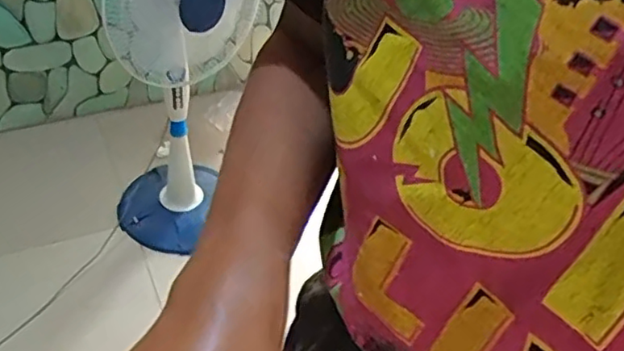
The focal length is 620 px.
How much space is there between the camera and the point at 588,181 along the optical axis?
23.0 cm

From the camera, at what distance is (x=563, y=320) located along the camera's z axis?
0.26 metres

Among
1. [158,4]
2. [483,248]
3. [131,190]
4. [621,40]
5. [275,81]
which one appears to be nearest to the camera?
[621,40]

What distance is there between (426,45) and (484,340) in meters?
0.13

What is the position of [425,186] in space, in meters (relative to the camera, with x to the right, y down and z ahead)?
(0.046, 0.004, 0.271)

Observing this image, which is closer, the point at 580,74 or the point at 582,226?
the point at 580,74

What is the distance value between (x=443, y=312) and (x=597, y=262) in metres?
0.08

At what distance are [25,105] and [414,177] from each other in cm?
206.9

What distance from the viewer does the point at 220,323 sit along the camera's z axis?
26.3 cm

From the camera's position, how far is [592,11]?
0.657 feet

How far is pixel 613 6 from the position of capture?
0.642 ft

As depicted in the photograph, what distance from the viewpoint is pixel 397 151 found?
0.28 meters

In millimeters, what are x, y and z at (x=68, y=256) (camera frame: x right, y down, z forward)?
(-688, 232, 1694)

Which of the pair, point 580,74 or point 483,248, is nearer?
point 580,74

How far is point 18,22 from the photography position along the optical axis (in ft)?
6.06

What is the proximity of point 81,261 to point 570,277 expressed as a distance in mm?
1634

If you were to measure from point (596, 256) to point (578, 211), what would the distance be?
0.02 m

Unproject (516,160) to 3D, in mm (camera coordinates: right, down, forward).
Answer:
(72, -6, 238)

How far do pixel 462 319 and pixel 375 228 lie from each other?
54mm

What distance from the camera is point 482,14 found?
229 millimetres

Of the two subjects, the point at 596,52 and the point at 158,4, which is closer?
the point at 596,52

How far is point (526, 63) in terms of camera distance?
0.22 m

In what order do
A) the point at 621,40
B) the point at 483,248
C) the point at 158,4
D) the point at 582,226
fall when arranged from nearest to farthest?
the point at 621,40, the point at 582,226, the point at 483,248, the point at 158,4
